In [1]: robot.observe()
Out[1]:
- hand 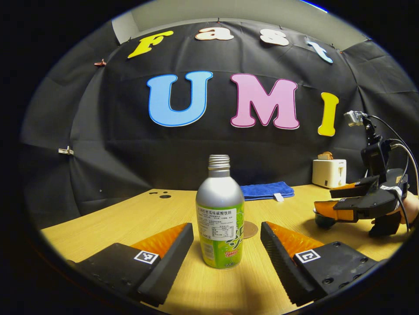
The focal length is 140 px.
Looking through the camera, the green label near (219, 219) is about 5.8 inches away.
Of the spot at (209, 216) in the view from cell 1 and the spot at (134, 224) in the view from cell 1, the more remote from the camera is the spot at (134, 224) in the view from cell 1.
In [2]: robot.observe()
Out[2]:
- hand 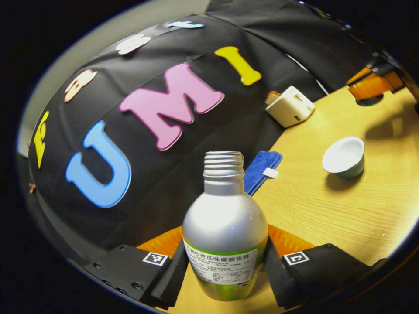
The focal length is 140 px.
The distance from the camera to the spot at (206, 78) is 20.1 inches.
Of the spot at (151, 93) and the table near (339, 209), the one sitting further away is the spot at (151, 93).
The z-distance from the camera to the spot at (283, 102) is 18.4 inches.
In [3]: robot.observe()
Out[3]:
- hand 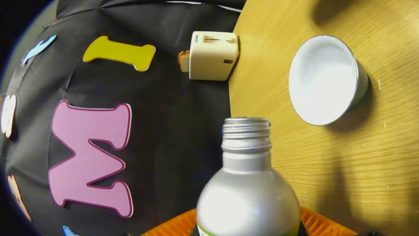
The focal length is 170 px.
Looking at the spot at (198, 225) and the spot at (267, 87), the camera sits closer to the spot at (198, 225).
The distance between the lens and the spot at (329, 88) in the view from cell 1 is 19.4 inches.
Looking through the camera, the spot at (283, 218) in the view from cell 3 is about 2.6 inches away.
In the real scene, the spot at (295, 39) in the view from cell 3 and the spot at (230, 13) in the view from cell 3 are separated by 19.7 inches, point to point.
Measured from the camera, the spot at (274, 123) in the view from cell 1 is 21.9 inches away.
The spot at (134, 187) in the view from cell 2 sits 17.5 inches from the camera.
